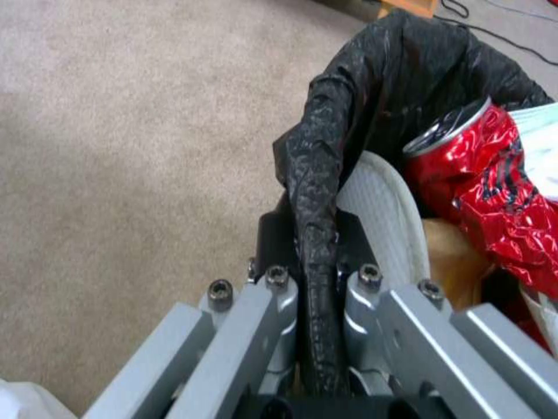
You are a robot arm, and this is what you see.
extra camera distance the point at [268, 76] compared to the point at [214, 249]	12 inches
extra camera distance the point at [229, 68] compared to the point at [207, 204]	10 inches
extra camera distance the point at [228, 55] compared to the point at [112, 128]	8 inches
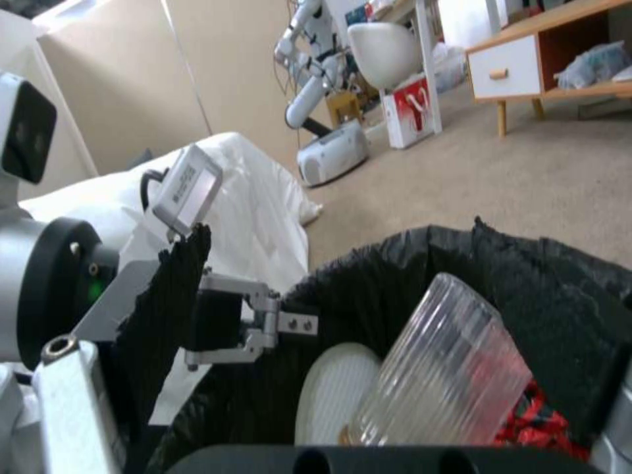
extra camera distance the point at [486, 92] compared to the point at [515, 185]	16 inches
extra camera distance the point at [43, 41] compared to the point at [407, 125]	30 inches
extra camera distance the point at [176, 63] compared to the point at [567, 49]	72 inches
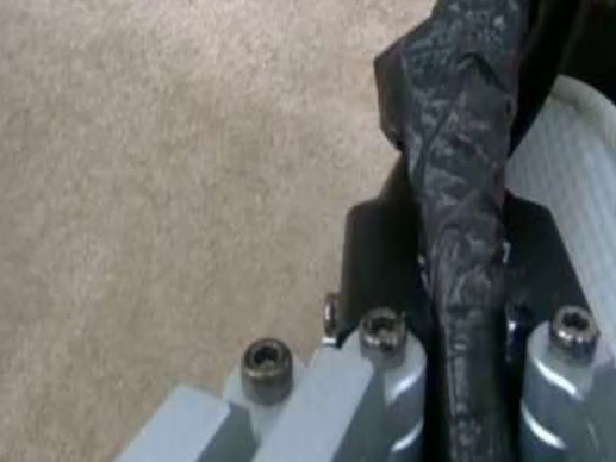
extra camera distance the point at [347, 38] compared to the point at [101, 289]	5 inches
extra camera distance the point at [18, 269] compared to the point at [461, 80]	15 inches
